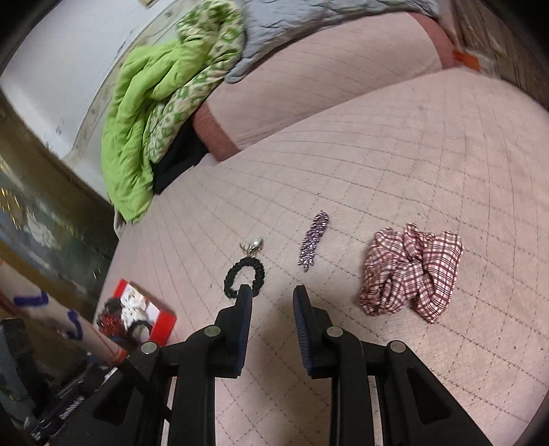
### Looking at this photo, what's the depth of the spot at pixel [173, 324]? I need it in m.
About 0.270 metres

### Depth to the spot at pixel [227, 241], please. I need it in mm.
About 311 millimetres

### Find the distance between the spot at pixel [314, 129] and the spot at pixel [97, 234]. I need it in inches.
About 47.4 inches

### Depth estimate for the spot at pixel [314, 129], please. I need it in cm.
About 36.9 centimetres

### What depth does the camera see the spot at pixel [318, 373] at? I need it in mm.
About 66 millimetres

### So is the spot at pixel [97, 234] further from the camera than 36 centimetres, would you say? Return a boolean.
True

